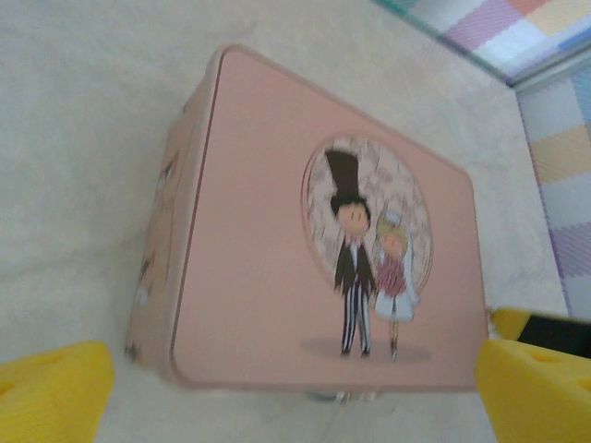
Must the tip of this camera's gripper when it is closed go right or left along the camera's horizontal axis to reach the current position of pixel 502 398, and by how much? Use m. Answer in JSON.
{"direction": "right", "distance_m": 0.048}

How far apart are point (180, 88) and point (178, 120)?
0.164ft

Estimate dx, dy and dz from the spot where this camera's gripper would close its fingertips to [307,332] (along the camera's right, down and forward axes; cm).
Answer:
(0.8, 2.0, 8.8)

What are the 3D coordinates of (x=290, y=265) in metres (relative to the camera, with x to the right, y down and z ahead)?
(0.000, 0.022, 0.184)

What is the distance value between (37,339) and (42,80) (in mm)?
150

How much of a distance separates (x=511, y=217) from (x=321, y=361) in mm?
489

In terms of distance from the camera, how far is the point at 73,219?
209 millimetres

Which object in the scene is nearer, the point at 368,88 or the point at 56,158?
the point at 56,158

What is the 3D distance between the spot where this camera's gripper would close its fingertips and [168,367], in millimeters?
71

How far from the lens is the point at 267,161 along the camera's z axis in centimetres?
19.1

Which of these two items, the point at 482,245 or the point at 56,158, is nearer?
the point at 56,158

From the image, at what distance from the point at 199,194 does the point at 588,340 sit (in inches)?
10.24

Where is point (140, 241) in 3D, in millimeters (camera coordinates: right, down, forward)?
(-94, 12, 227)

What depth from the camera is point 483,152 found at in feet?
1.77

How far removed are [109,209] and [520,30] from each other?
0.69m

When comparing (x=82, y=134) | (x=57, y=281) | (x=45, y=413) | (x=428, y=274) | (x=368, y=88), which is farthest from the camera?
(x=368, y=88)

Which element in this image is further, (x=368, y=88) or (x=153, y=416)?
(x=368, y=88)

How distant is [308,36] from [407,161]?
0.19 meters

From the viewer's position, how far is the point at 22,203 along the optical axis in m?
0.20

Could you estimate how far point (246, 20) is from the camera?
1.065 feet

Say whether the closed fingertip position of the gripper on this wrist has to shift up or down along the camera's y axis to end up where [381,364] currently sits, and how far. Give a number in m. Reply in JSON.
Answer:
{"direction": "down", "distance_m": 0.045}

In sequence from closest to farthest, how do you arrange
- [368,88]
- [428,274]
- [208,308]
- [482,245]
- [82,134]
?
[208,308] < [82,134] < [428,274] < [368,88] < [482,245]

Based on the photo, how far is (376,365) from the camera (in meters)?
0.20

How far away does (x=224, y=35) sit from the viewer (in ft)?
1.00

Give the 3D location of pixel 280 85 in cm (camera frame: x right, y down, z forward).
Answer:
(-0.6, -7.9, 20.9)

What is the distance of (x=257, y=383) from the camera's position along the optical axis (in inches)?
6.26

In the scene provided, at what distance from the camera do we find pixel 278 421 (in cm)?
25.2
